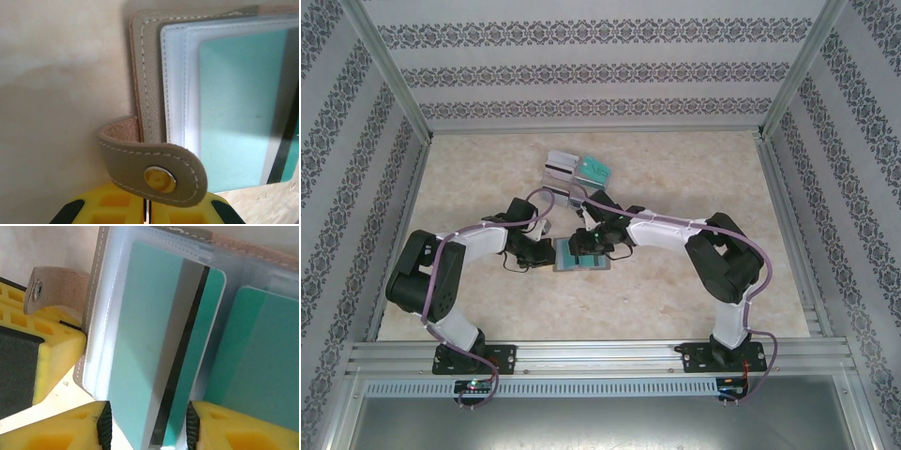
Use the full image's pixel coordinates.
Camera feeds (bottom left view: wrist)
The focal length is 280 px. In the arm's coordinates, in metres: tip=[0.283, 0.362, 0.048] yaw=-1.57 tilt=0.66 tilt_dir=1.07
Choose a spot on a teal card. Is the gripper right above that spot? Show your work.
Teal card: at (154, 349)
Going straight down, the gripper lands at: (168, 399)
Gap right in the image ≈ -0.009 m
Gap up in the image ≈ 0.017 m
Image right, in the arm's axes = (cos(yaw), sin(yaw)) = (cos(-1.57), sin(-1.57)) = (0.001, -1.000)
Image up, in the arm's axes = (-sin(yaw), cos(yaw)) = (1.000, 0.001)
Move = gap right × image right + gap up × image up = -0.009 × (0.001, -1.000) + 0.017 × (1.000, 0.001) = (0.017, 0.009) m
Target = tip + move = (0.283, 0.362) + (0.017, 0.009) = (0.300, 0.371) m
Distance to move = √(0.017² + 0.009²) = 0.019 m
Lined up (within 0.02 m)? 0.019 < 0.02, so yes
